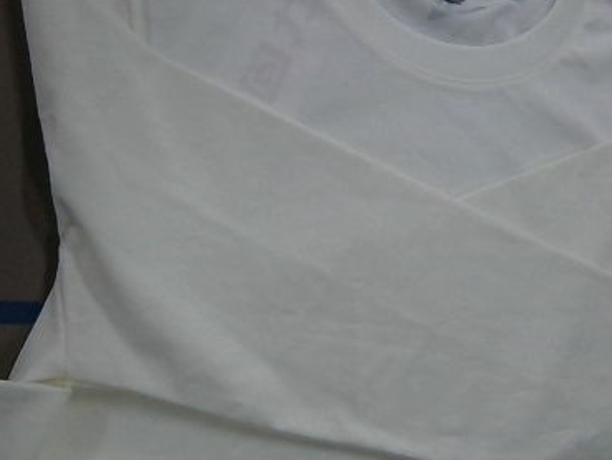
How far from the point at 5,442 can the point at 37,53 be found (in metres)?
0.17

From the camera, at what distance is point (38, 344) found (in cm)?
33.4

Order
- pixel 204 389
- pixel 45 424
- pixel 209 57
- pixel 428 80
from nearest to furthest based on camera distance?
pixel 45 424
pixel 204 389
pixel 209 57
pixel 428 80

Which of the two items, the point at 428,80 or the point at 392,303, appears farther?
the point at 428,80

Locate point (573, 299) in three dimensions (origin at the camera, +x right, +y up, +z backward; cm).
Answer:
(15.1, -3.9, -43.4)

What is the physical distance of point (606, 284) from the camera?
444 mm

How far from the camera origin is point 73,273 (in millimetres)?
344

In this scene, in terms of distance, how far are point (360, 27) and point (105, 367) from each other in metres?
0.22

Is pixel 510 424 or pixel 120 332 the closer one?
pixel 120 332

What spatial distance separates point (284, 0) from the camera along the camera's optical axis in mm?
403

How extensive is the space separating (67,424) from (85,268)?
0.07 meters

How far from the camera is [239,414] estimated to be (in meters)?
0.36

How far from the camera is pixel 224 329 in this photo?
362 millimetres

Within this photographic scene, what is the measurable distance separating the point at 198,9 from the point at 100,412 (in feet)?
0.65

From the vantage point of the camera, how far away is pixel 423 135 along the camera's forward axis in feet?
1.38

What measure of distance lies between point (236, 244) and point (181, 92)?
7.9 cm

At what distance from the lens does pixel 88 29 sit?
362 mm

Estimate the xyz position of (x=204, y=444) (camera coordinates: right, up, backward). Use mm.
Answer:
(-46, -96, -351)

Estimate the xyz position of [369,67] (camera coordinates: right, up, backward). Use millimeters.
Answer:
(34, 88, -415)

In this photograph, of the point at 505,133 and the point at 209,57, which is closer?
the point at 209,57

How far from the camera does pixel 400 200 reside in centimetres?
40.7

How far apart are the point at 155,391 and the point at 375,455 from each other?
113 mm

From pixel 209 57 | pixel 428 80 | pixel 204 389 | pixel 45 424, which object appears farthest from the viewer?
pixel 428 80
